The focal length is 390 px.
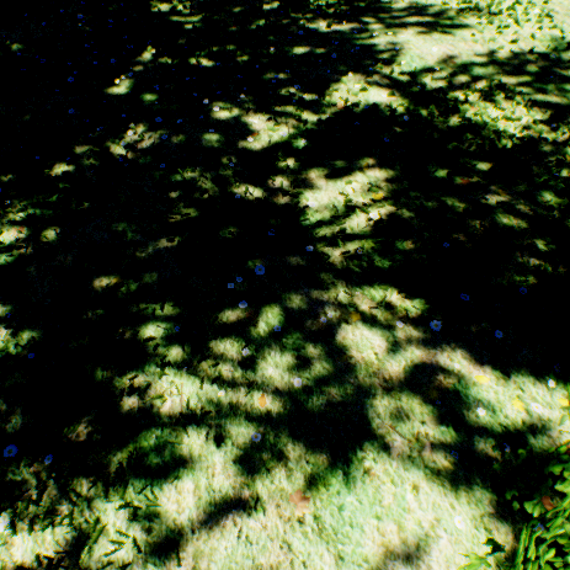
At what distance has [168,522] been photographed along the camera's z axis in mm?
2794

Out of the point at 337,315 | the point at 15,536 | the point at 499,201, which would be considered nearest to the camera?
the point at 15,536

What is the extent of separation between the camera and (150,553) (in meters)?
2.70

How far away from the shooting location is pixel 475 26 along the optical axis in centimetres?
645

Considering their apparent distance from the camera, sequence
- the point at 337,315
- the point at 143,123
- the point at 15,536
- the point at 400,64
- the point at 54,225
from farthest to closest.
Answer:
the point at 400,64 → the point at 143,123 → the point at 54,225 → the point at 337,315 → the point at 15,536

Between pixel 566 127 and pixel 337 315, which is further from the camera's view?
pixel 566 127

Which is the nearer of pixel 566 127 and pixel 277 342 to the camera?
pixel 277 342

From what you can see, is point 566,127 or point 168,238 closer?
point 168,238

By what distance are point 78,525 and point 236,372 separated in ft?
4.84

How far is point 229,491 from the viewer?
9.56 feet

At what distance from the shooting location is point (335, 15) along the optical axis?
650 cm

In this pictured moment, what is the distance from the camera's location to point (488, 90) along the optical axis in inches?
216

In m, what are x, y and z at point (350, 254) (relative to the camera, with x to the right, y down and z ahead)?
(0.63, -0.33, 3.99)

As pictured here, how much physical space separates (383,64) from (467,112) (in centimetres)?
147

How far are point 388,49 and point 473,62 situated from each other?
4.12ft

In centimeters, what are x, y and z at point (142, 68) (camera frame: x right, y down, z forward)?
(-216, -329, 548)

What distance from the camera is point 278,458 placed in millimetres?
3041

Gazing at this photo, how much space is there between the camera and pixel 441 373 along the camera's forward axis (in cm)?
345

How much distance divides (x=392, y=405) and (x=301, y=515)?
104cm

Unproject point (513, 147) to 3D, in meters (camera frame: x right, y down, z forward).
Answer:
(2.75, -1.70, 4.88)

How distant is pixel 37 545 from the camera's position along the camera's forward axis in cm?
266

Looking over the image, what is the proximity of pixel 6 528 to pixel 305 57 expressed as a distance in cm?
640

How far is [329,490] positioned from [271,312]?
1424 millimetres
